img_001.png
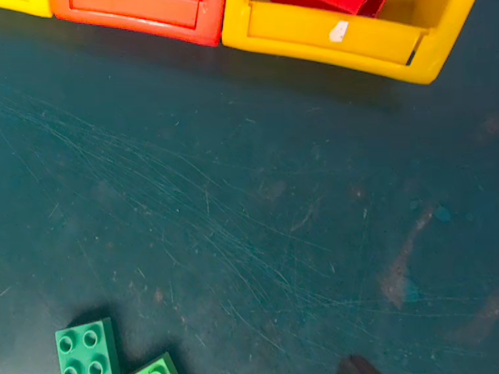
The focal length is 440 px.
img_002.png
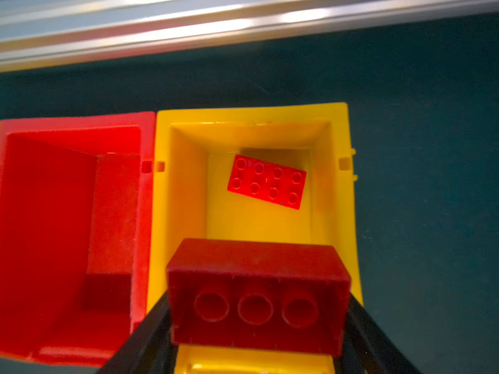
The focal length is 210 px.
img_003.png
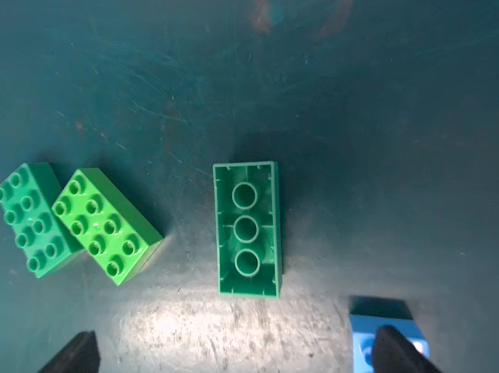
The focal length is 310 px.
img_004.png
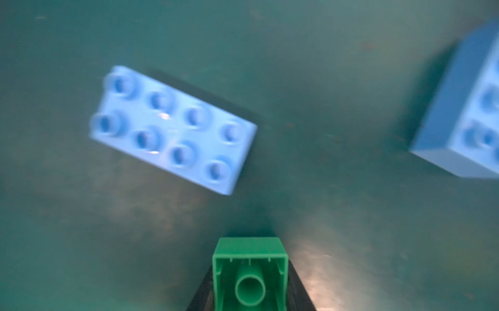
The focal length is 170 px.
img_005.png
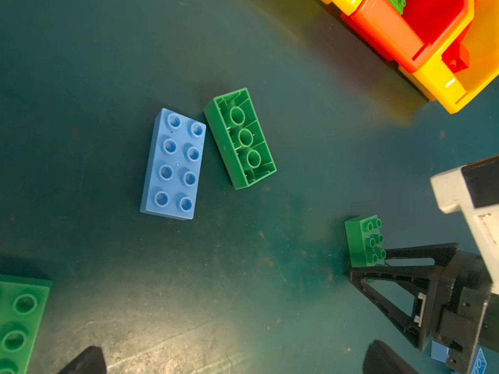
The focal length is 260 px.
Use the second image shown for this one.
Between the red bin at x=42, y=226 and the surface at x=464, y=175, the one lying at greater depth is the surface at x=464, y=175.
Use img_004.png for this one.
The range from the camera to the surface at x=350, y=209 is 9.6 cm.
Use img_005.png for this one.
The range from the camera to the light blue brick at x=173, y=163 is 16.7 cm.
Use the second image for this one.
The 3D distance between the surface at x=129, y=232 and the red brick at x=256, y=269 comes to 18.2 cm.
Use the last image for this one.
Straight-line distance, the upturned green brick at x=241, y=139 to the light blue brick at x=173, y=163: 6.0 cm.
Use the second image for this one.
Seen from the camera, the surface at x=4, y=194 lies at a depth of 13.7 cm.
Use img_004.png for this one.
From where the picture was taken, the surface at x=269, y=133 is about 9.4 cm away.
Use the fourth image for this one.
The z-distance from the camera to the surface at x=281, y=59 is 9.3 cm.
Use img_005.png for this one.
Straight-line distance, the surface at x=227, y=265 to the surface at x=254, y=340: 6.6 cm.
